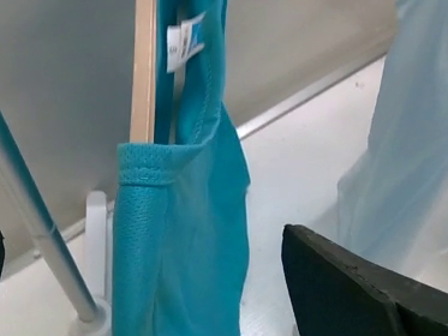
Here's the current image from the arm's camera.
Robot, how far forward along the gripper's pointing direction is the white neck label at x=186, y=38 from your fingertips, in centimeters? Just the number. 10.1
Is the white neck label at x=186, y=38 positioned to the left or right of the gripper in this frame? right
